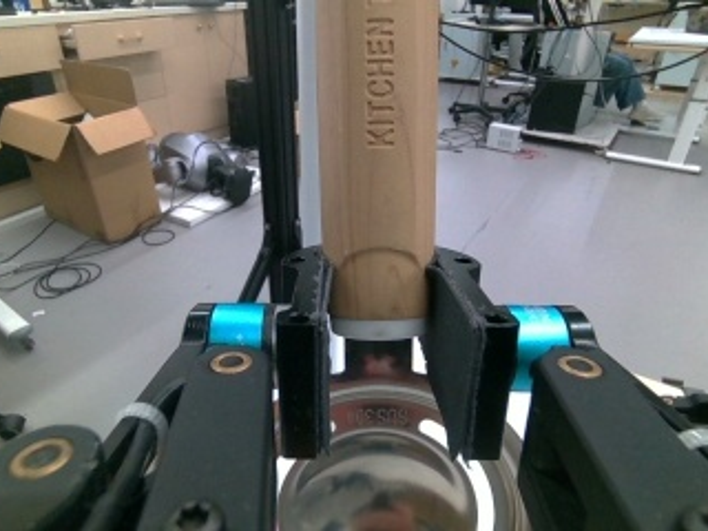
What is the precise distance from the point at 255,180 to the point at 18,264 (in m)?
1.119

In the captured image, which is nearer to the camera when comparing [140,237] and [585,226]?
[140,237]

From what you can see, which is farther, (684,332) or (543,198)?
(543,198)

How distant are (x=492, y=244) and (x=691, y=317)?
0.729 metres

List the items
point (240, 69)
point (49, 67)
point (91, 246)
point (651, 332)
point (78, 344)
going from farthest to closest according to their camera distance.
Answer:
point (240, 69), point (49, 67), point (91, 246), point (651, 332), point (78, 344)

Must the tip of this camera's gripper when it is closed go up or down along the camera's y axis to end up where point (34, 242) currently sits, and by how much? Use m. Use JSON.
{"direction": "up", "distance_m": 0.106}

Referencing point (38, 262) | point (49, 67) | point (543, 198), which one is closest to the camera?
point (38, 262)

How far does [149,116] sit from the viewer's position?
2581 millimetres

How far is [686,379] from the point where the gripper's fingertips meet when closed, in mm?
1611

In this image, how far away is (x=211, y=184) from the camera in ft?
7.610

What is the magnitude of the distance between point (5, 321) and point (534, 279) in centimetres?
179.1

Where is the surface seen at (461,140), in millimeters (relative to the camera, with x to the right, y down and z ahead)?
(726, -852, 3307)

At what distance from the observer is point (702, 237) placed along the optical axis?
2.143m

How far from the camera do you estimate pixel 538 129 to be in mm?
3327

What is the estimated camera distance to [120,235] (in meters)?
1.991

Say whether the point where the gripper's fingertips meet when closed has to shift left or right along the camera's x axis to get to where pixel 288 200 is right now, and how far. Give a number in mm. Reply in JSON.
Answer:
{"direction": "left", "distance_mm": 185}

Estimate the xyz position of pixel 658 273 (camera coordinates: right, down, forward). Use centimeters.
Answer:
(116.0, 2.9, 188.5)

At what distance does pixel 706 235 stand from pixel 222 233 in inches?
83.16

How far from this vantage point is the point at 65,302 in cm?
161.4

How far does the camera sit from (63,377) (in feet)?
4.307

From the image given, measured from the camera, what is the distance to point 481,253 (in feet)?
6.545

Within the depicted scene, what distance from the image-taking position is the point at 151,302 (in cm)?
162.8

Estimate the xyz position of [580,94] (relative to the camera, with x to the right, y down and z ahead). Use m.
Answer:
(1.452, -1.103, 3.143)

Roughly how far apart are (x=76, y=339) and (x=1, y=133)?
1029 millimetres

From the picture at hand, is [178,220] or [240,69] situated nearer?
[178,220]

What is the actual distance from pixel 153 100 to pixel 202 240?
107.1cm

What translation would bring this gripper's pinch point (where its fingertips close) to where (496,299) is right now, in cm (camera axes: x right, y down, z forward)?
(49.5, 11.2, 160.1)
